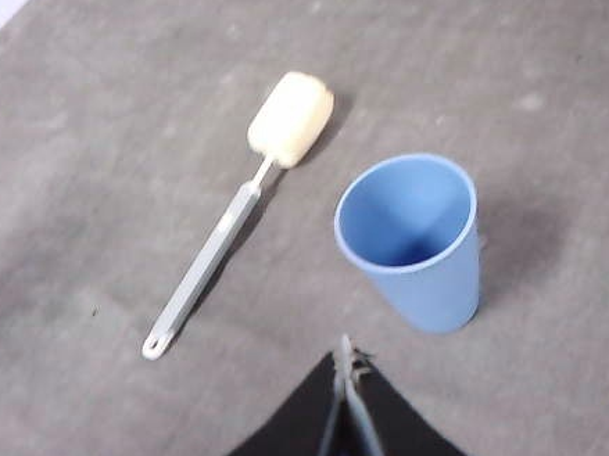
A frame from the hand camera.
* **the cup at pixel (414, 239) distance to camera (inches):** 16.8
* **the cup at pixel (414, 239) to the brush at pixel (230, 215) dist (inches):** 6.8
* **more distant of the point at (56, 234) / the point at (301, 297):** point at (56, 234)
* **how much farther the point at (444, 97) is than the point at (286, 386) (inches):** 4.1
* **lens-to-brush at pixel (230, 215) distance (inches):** 20.9
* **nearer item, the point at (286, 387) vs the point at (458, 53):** point at (286, 387)
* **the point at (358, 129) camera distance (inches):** 21.9
